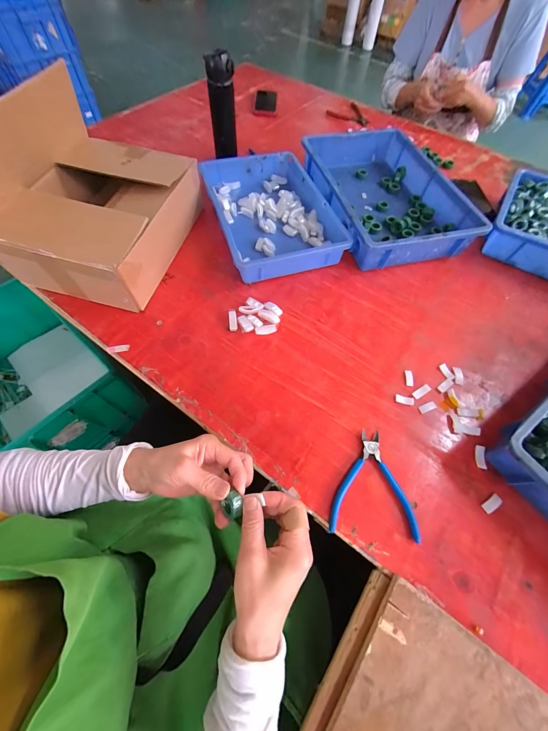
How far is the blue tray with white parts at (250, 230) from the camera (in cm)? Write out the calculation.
Edge pixels: (255, 155), (300, 272)
Actual span across the view ≈ 29.1 cm
Span in pixels = sqrt((300 - 255)^2 + (272 - 155)^2) = 125 px
Focal length ≈ 280 px
Distance from the camera = focal length * actual span / span in pixels = 280 * 29.1 / 125 = 65.2 cm
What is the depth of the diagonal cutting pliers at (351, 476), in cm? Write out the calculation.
Edge pixels: (362, 432), (418, 543)
Actual span across the view ≈ 18.0 cm
Span in pixels = sqrt((418 - 362)^2 + (543 - 432)^2) = 124 px
Distance from the camera = focal length * actual span / span in pixels = 280 * 18.0 / 124 = 40.6 cm
